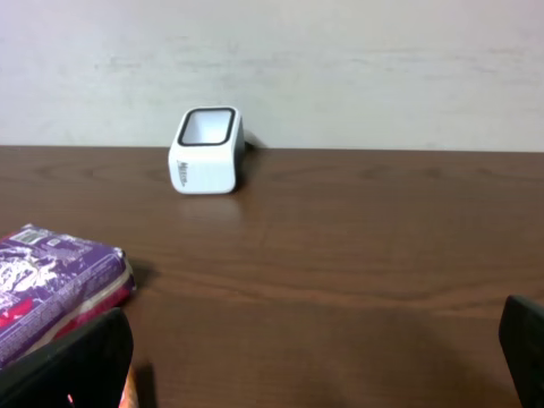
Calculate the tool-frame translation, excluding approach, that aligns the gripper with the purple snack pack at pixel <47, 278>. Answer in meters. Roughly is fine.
left by 0.20 m and down by 0.10 m
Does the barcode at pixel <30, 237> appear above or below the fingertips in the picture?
above
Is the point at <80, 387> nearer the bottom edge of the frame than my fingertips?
yes
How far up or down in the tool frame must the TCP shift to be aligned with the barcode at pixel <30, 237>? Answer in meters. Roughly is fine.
down by 0.10 m
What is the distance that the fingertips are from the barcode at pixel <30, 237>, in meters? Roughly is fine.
0.35 m
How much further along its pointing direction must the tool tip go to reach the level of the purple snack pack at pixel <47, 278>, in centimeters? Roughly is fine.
16 cm
